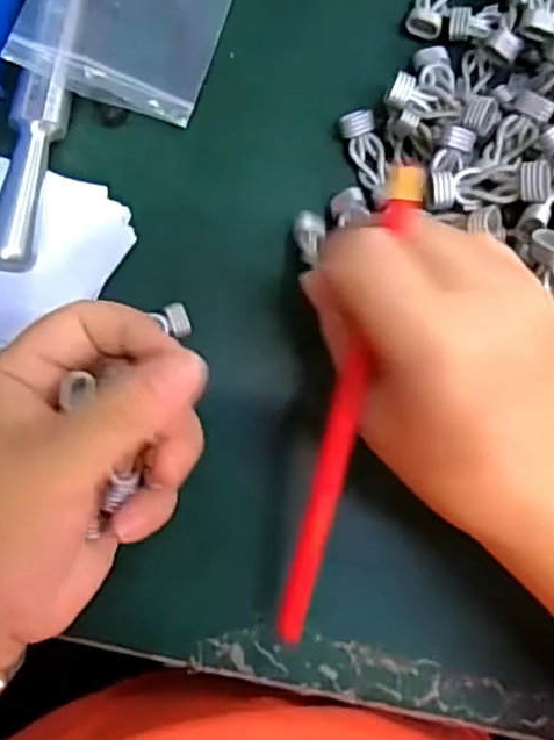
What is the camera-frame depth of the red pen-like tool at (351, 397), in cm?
25.6
